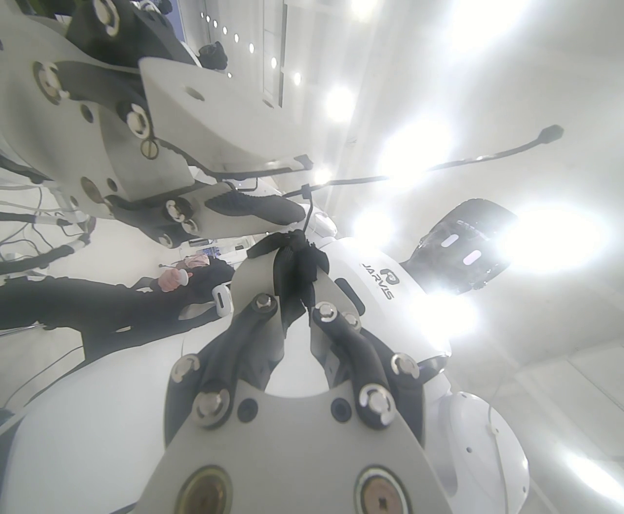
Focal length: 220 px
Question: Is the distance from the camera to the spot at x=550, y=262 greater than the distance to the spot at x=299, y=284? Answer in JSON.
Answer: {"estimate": true}

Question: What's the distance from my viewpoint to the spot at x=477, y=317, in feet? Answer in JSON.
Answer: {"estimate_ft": 11.7}

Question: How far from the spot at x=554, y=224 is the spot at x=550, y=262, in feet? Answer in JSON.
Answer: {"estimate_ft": 1.5}

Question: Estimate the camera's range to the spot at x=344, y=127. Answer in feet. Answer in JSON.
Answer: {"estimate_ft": 14.5}

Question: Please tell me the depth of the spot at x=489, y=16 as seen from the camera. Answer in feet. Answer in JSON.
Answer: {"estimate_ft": 8.7}

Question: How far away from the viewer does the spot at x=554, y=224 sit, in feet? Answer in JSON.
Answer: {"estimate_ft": 8.8}

